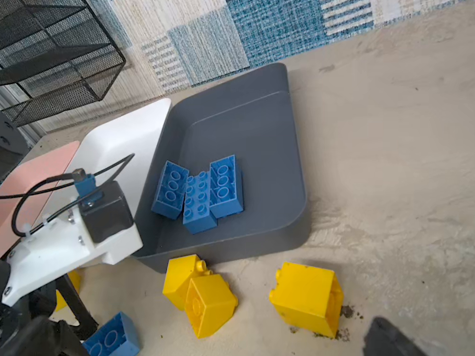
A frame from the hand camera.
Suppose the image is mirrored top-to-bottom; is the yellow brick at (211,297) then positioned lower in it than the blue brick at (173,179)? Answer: no
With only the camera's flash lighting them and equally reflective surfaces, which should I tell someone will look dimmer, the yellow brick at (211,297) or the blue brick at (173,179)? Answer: the blue brick
